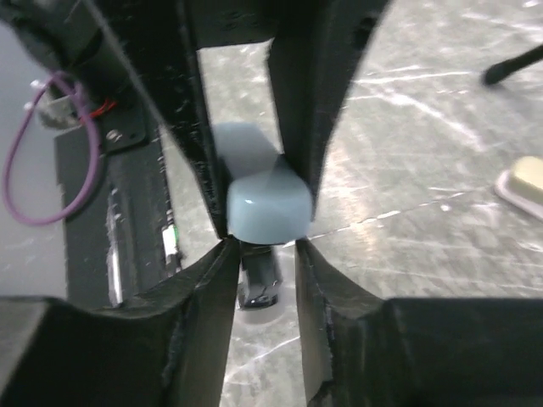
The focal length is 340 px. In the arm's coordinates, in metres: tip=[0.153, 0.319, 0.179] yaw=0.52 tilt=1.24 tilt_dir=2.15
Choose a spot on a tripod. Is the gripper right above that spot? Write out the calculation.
Tripod: at (506, 68)
Going straight down, the gripper lands at: (265, 243)
Gap right in the image: about 0.199 m
Gap up in the image: about 0.195 m
Image right, in the arm's axes = (cos(yaw), sin(yaw)) = (cos(0.52), sin(0.52)) = (0.868, 0.497)
Image up, in the arm's axes = (-sin(yaw), cos(yaw)) = (-0.497, 0.868)
Move = gap right * image right + gap up * image up = 0.199 * (0.868, 0.497) + 0.195 * (-0.497, 0.868) = (0.076, 0.268) m
New position = tip + move = (0.153, 0.319) + (0.076, 0.268) = (0.229, 0.587) m
Distance to move = sqrt(0.076^2 + 0.268^2) = 0.279 m
Lined up (within 0.02 m)? 0.279 >= 0.02, so no
